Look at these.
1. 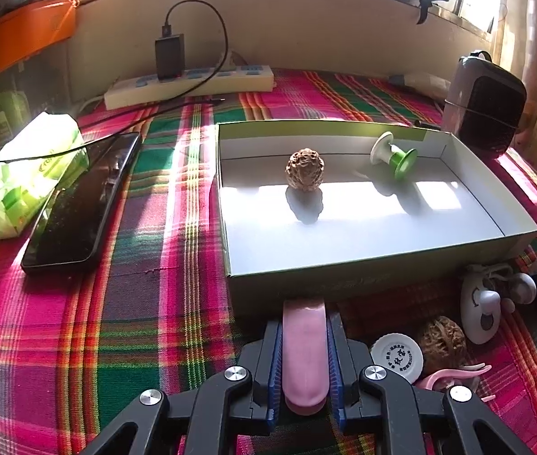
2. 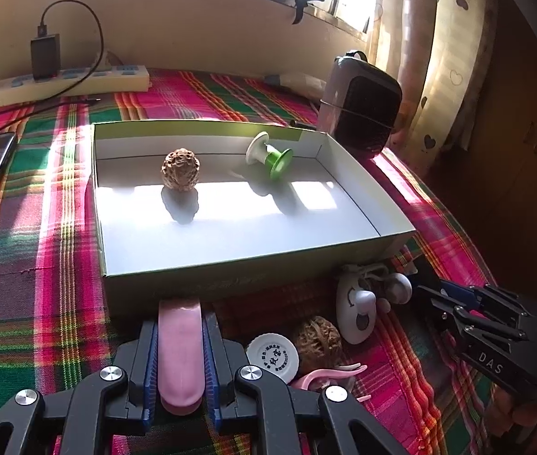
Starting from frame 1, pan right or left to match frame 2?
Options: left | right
right
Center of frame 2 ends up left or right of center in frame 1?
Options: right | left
right
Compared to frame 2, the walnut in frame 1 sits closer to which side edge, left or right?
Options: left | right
right
